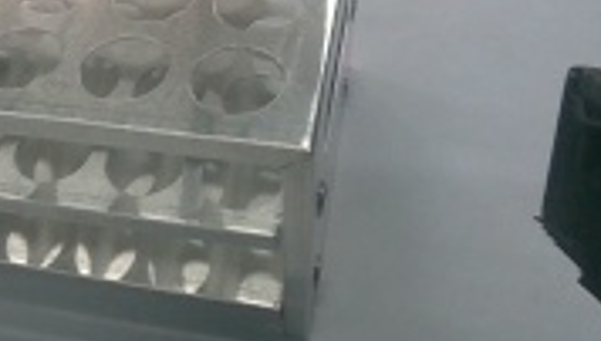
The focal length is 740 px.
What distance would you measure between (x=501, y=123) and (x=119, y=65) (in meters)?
0.132

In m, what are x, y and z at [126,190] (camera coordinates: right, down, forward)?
(-0.040, 0.005, 0.166)

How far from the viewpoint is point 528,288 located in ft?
0.663

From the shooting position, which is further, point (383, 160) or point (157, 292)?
point (383, 160)

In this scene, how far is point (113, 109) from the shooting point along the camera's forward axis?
14.0 centimetres

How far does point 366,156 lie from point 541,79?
2.63 inches

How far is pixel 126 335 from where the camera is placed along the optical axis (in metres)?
0.192

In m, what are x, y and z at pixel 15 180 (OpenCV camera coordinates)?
(-0.067, 0.003, 0.167)

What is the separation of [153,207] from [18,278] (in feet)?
0.204

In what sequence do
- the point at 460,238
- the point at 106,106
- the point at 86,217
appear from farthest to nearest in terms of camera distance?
1. the point at 460,238
2. the point at 86,217
3. the point at 106,106

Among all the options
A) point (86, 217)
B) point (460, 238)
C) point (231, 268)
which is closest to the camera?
point (86, 217)

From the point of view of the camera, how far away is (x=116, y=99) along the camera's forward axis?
14.3cm

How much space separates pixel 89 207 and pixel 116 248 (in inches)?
0.98

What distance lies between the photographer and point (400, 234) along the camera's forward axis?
0.212 m

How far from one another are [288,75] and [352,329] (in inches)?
3.02

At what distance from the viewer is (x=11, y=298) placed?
19.8cm

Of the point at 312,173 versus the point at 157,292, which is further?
the point at 157,292

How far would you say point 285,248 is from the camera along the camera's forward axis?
0.160 metres

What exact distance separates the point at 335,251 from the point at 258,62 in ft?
0.244

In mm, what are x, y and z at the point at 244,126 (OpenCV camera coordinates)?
(-11, -8, 139)

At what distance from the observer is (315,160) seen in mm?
141

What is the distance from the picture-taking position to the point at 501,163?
22.7 centimetres

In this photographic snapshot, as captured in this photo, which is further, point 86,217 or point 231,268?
point 231,268
